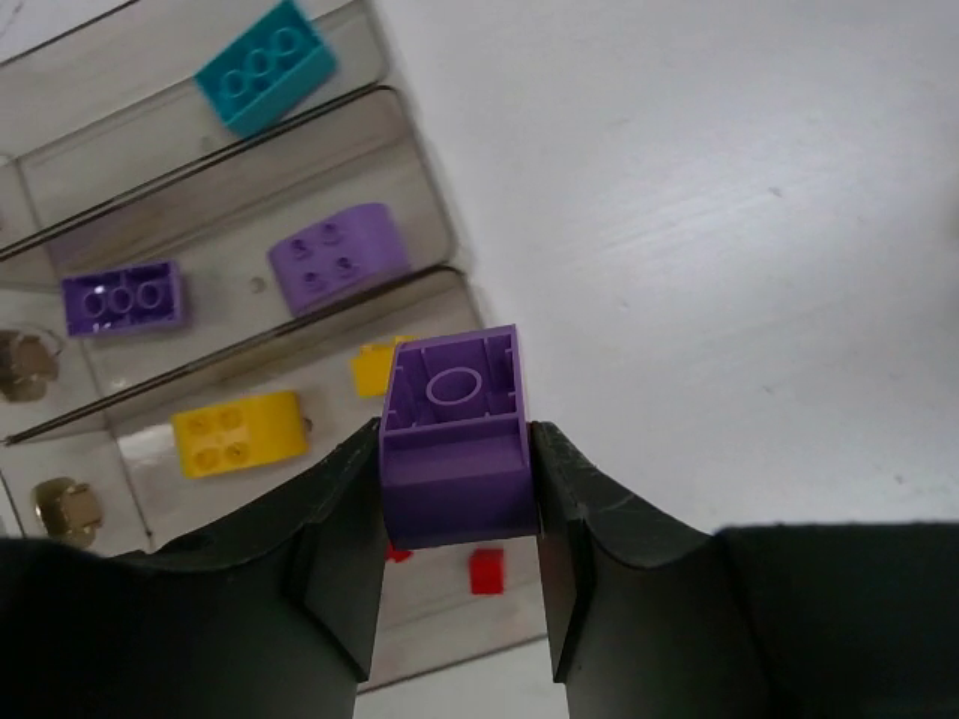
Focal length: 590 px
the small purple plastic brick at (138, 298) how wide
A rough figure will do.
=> Around 32 mm across.
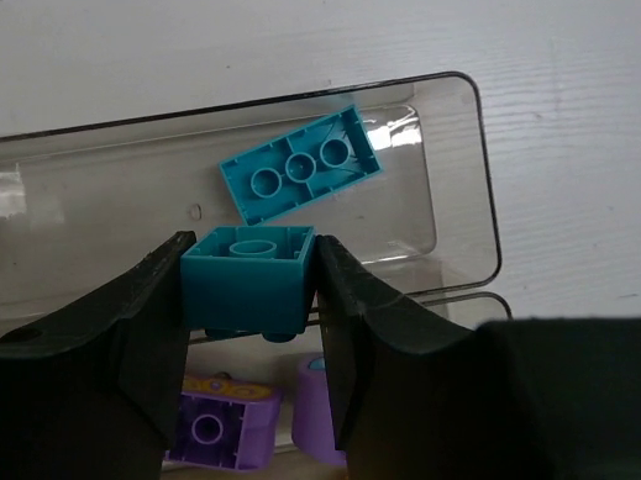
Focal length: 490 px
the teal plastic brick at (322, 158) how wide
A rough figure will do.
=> Around 31 mm across.
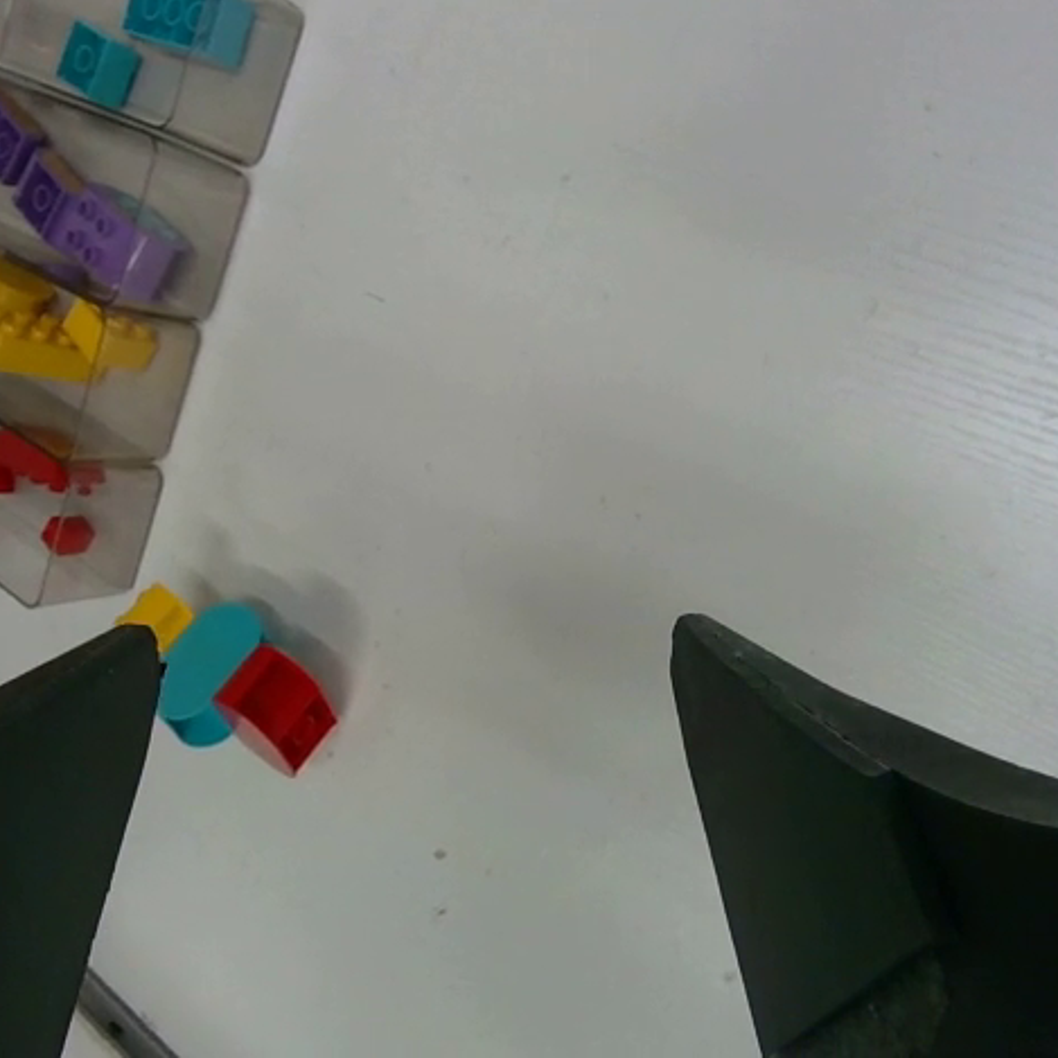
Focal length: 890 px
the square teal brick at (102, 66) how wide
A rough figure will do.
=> Around 39 mm across.
